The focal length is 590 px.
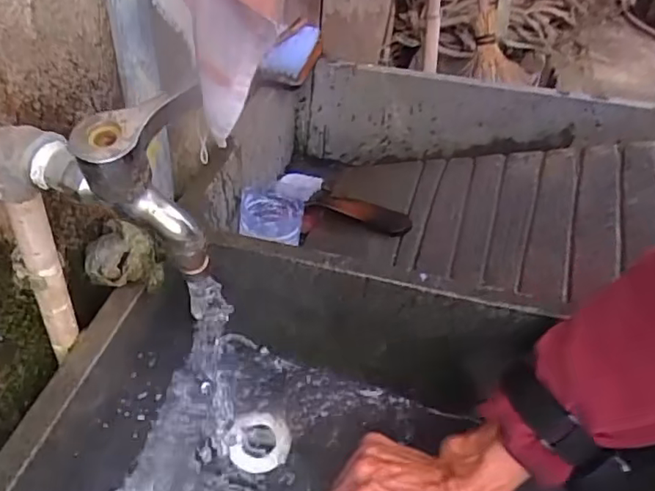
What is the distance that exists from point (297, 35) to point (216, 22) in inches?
12.71

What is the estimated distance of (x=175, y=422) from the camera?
1.771 feet

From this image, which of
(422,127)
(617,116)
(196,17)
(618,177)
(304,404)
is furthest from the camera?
(422,127)

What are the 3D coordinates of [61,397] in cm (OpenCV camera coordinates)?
(-17.7, 10.1, 38.5)

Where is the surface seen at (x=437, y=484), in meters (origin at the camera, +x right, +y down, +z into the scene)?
(0.075, 0.164, 0.418)

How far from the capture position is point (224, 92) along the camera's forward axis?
50.0cm

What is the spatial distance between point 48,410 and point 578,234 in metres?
0.49

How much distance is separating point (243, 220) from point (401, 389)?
9.25 inches

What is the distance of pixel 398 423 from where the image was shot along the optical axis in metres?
0.57

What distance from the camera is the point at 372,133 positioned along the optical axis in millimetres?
833

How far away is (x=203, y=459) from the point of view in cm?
52.4

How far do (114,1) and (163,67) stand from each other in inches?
3.49

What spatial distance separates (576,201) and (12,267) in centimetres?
53.9

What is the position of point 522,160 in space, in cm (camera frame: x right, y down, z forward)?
(23.5, -10.4, 72.5)

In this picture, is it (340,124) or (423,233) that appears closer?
(423,233)

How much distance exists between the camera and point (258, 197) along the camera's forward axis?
2.202 ft

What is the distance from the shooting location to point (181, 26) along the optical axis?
0.44m

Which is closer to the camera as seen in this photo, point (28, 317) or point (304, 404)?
point (28, 317)

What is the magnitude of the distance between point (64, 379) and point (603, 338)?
0.35 metres

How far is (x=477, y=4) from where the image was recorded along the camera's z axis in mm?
2087

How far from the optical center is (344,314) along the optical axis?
1.740ft

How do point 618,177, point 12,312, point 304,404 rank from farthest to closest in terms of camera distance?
point 618,177
point 304,404
point 12,312

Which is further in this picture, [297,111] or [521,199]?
[297,111]
